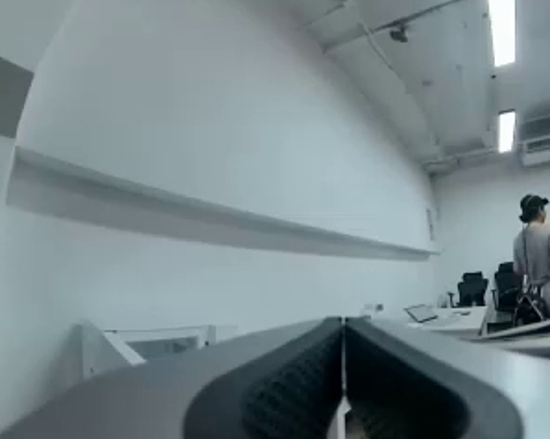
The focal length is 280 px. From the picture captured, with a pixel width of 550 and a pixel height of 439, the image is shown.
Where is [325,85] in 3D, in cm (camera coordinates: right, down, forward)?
(37.7, -108.1, 205.8)

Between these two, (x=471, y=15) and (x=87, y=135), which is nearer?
(x=87, y=135)

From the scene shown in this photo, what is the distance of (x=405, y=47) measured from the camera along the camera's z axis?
2058 millimetres

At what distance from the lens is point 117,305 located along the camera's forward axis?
3.362 ft

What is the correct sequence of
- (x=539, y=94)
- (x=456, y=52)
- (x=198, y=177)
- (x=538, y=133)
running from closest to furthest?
(x=198, y=177)
(x=456, y=52)
(x=539, y=94)
(x=538, y=133)

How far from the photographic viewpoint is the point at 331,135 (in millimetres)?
2015

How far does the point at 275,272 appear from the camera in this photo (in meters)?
1.65

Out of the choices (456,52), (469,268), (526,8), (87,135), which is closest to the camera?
(87,135)

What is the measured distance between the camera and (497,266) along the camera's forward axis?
12.168ft

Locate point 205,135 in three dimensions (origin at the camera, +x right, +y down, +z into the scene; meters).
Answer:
(-0.311, -0.359, 1.205)

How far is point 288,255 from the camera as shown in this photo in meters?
1.75

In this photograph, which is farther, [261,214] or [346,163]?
[346,163]

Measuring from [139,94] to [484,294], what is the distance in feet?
15.10

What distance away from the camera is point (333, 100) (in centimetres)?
212.6

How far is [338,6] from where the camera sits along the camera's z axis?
5.360 feet

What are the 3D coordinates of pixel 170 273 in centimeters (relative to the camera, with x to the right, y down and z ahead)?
(-44.4, 23.3, 120.6)

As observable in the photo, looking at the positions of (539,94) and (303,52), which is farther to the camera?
(539,94)

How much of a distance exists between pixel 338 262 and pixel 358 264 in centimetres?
32.1

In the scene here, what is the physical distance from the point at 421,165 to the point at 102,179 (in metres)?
4.49

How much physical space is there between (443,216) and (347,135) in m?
3.27

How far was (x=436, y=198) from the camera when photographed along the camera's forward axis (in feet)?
14.73

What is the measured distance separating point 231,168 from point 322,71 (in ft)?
4.43

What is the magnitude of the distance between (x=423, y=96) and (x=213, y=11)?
8.359ft
